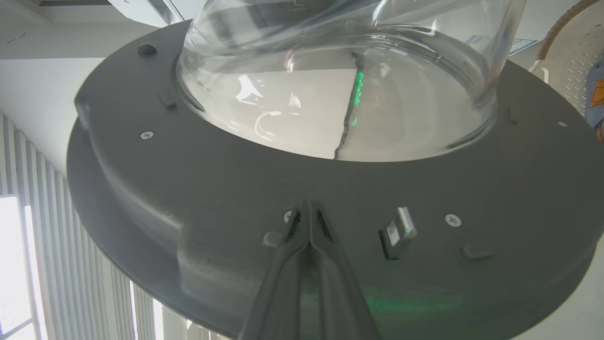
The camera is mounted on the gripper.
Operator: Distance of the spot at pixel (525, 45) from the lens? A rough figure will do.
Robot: Depth: 44 centimeters.
